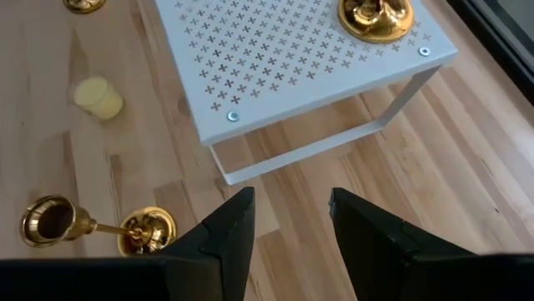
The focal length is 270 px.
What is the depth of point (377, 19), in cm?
22.8
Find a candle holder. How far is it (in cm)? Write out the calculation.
Location: (377, 20)
Edges: (340, 21), (413, 21)
Apparent size = 413 - 340 = 73 px
Real size ~ 6.3 cm
Depth = focal length * real size / apparent size = 270 * 6.3 / 73 = 23.3 cm
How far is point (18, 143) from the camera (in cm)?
36.0
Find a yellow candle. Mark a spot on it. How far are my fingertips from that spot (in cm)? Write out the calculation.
Where the fingertips would meet: at (297, 197), depth ~ 10.9 cm
Yellow candle: at (97, 97), depth ~ 33.9 cm
Ahead = object depth - fingertip depth = 33.9 - 10.9 = 23.0 cm
Right of the fingertips ~ -23.0 cm
Down from the fingertips ~ -8.7 cm
Straight-line distance = sqrt(ahead**2 + right**2 + down**2) = sqrt(23.0**2 + (-23.0)**2 + (-8.7)**2) = 33.7 cm
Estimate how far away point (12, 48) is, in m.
0.42
